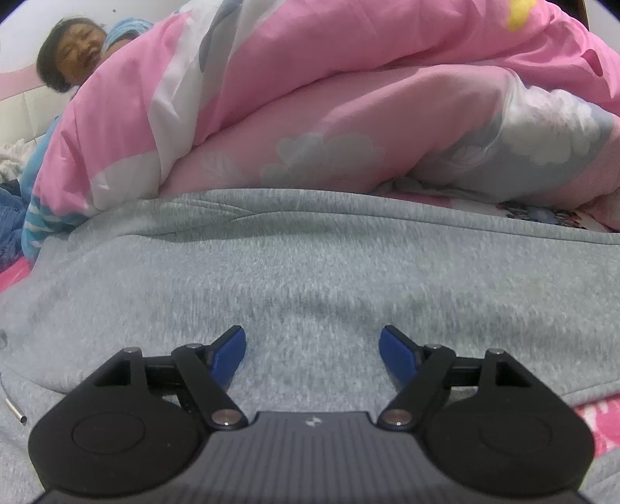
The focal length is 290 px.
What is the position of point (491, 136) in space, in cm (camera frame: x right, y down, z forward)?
(17.0, -12.0, 21.6)

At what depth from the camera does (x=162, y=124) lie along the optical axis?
21.2 centimetres

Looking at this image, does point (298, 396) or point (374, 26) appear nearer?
point (298, 396)

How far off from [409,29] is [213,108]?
0.19 meters

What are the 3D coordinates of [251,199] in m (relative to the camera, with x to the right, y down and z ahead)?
(-0.051, -0.054, 0.235)

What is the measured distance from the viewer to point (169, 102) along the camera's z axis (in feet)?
0.66

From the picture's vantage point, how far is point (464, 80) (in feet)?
0.61

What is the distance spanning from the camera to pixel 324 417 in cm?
6.4

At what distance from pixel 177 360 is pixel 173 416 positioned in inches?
1.33

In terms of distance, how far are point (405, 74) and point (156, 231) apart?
0.897 feet

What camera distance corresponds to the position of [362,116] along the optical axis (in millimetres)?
213

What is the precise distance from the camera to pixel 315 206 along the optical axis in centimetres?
22.5

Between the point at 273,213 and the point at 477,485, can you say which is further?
the point at 273,213

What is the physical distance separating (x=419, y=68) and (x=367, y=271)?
17.7cm

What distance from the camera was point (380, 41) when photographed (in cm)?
19.2

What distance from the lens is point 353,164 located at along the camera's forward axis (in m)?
0.25

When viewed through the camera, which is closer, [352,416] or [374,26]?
[352,416]

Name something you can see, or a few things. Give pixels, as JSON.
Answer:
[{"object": "grey sweatshirt", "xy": [310, 264]}]
